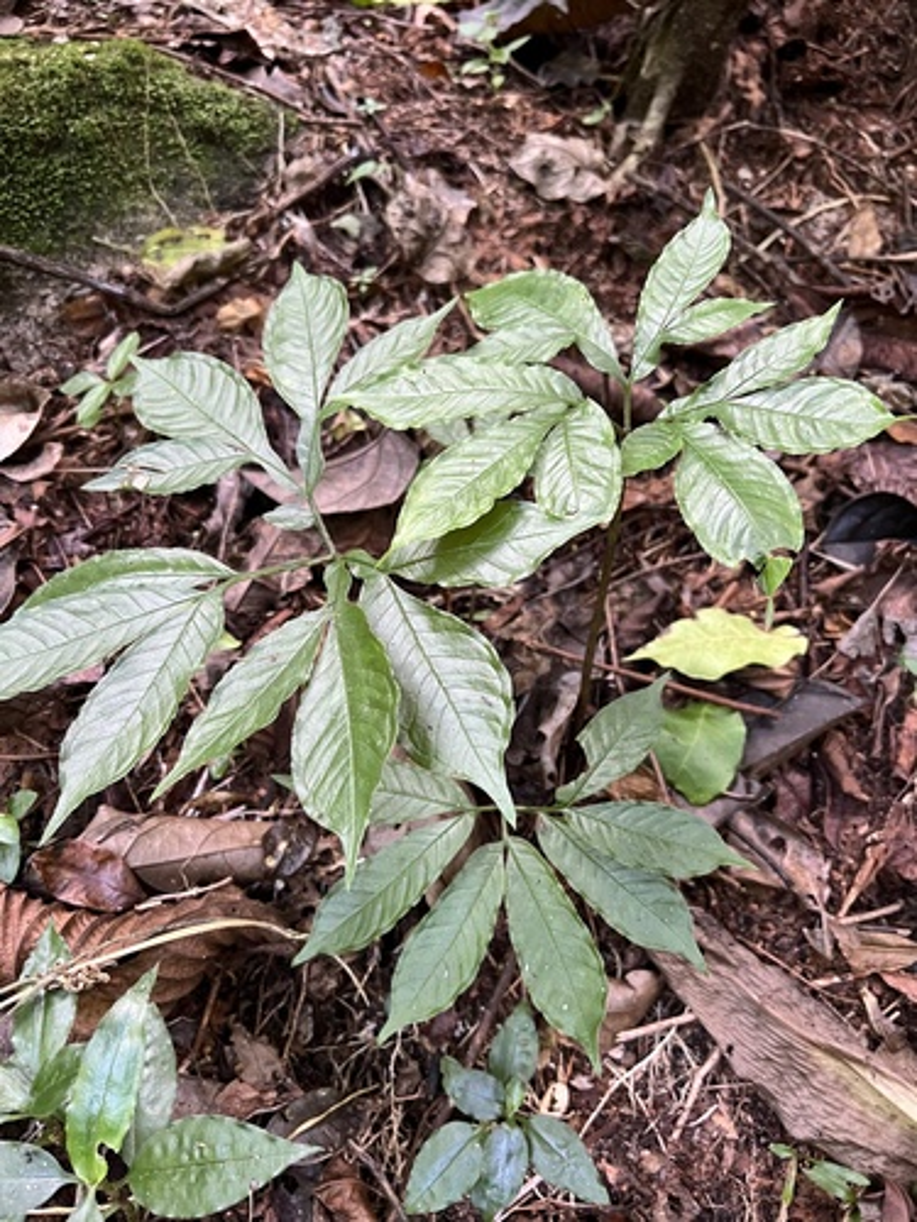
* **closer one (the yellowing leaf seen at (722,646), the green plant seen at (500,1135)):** The green plant
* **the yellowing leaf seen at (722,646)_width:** 3.7 cm
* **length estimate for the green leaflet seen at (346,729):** 9.8 cm
